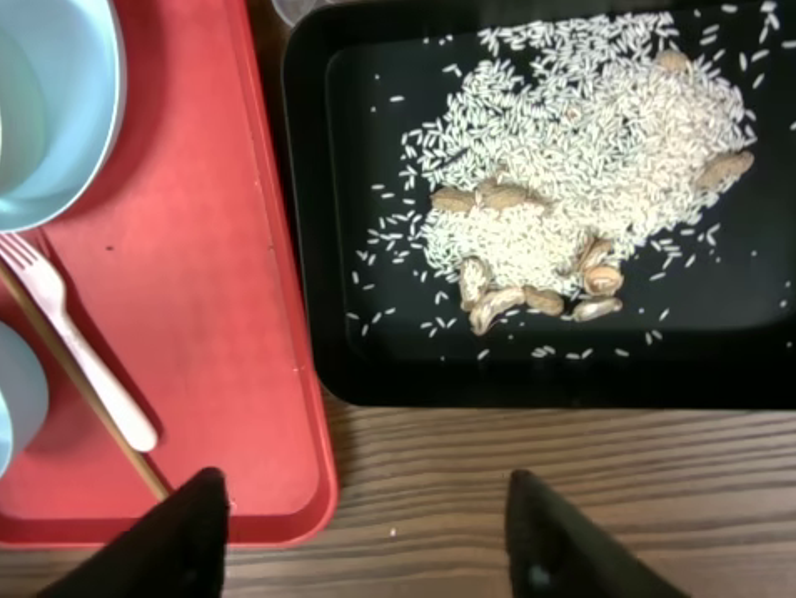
Q1. To slide the wooden chopstick located at (15, 289) toward the centre of the photo, which side of it should I push, right or left? Answer in JSON.
A1. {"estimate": "left"}

Q2. Say someone nudges the wooden chopstick located at (15, 289) straight away from the middle of the picture. Would it slide left or right? Answer in JSON.
A2. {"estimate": "left"}

